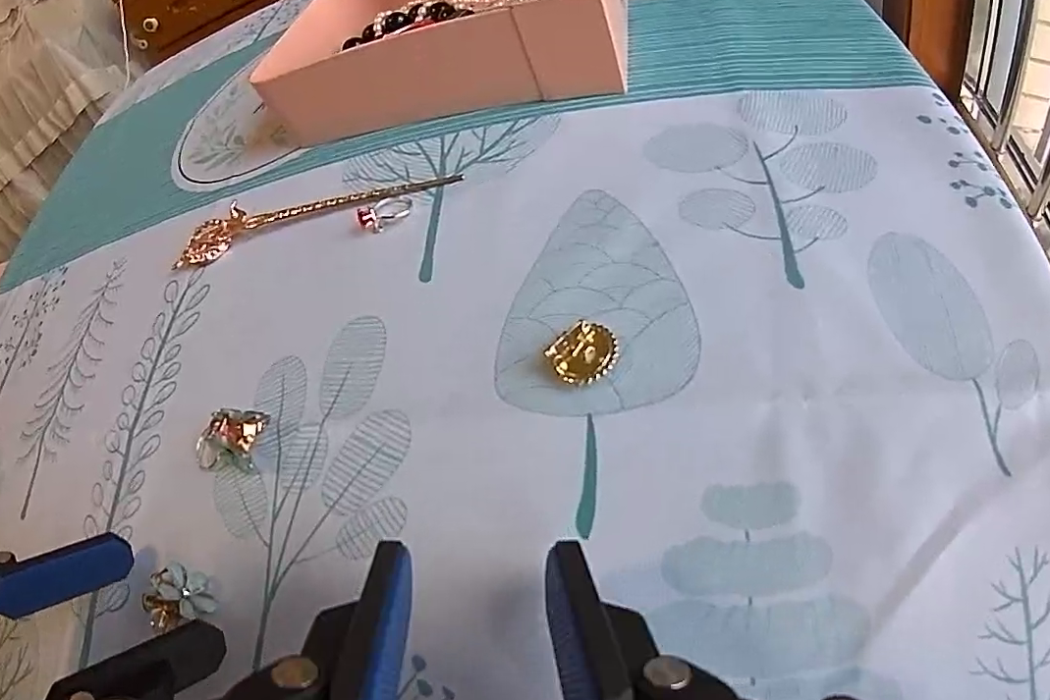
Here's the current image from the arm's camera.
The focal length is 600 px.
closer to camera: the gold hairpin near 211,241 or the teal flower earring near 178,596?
teal flower earring
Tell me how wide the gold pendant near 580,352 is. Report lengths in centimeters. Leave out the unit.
2.0
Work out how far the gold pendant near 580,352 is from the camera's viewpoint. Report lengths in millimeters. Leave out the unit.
165
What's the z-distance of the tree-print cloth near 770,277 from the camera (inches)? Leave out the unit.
6.3
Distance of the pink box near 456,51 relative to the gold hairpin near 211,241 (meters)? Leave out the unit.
0.143
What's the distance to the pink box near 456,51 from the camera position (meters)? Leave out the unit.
0.219
